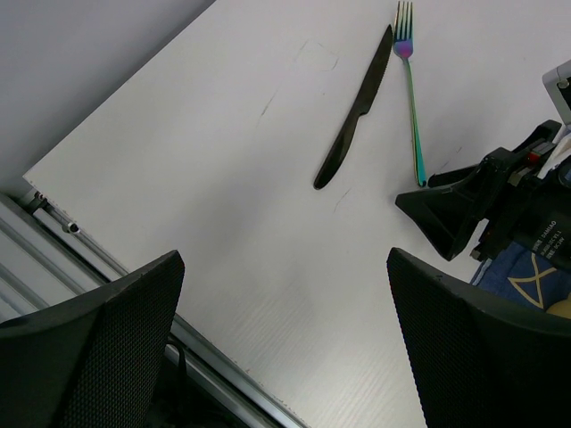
Distance from the jaw tips to the dark blue cloth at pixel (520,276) along the approach axis (cm)? Roughly is fine. 10
In this picture, the dark blue cloth is left of the gripper or right? right
